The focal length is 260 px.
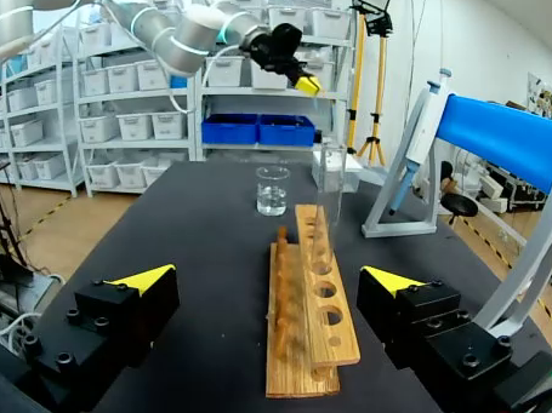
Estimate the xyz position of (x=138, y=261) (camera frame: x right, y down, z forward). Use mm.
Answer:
(-212, 90, 353)

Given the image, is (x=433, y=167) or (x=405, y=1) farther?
(x=405, y=1)

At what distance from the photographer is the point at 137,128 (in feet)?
5.992

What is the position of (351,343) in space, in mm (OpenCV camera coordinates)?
(56, 103, 166)

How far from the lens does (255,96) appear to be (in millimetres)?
2221

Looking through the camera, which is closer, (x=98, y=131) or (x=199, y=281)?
(x=199, y=281)

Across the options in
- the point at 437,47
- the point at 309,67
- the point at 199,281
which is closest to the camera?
the point at 199,281

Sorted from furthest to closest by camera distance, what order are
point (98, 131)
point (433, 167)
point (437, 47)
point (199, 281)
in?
point (437, 47)
point (98, 131)
point (433, 167)
point (199, 281)

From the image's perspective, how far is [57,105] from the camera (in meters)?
1.567

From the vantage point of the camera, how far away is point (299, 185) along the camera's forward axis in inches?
25.37

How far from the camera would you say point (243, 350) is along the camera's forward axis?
0.243 metres

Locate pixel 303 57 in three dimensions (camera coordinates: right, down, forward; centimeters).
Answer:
(20.3, -104.0, 157.4)

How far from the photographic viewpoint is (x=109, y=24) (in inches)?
53.78

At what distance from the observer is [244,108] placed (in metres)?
2.274

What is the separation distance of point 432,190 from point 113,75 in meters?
2.237

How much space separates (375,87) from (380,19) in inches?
29.44

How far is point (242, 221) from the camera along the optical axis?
483 mm

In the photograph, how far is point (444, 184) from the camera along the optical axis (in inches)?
78.28

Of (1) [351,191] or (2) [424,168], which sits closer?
(1) [351,191]

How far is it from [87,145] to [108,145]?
252 millimetres

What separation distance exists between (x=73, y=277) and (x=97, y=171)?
210.8 cm

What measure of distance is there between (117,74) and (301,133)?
1578 mm

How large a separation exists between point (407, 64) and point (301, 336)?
107.04 inches
